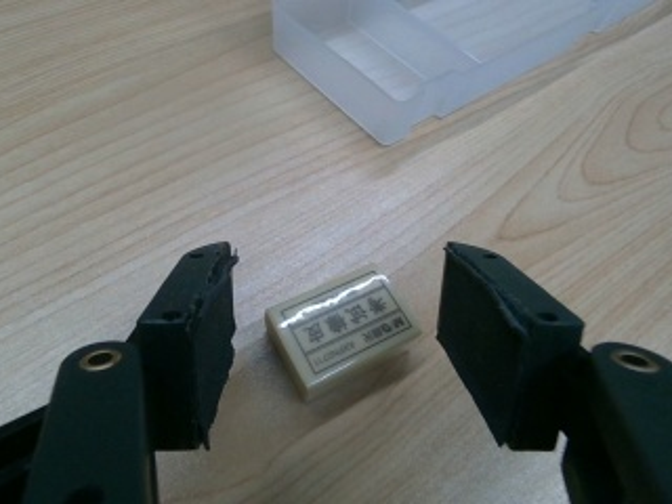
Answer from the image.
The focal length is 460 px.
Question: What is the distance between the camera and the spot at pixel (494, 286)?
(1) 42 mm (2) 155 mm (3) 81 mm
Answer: 3

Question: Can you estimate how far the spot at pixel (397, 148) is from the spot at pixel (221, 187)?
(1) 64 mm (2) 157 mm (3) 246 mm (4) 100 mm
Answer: 1

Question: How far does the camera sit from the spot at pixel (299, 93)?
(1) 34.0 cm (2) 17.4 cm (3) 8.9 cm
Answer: 2

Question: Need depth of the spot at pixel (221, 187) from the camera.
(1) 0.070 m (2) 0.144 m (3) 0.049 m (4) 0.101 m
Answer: 2

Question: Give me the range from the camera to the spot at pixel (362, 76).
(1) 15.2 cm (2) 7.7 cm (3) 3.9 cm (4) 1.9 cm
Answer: 1

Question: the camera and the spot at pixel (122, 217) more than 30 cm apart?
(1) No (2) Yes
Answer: 1

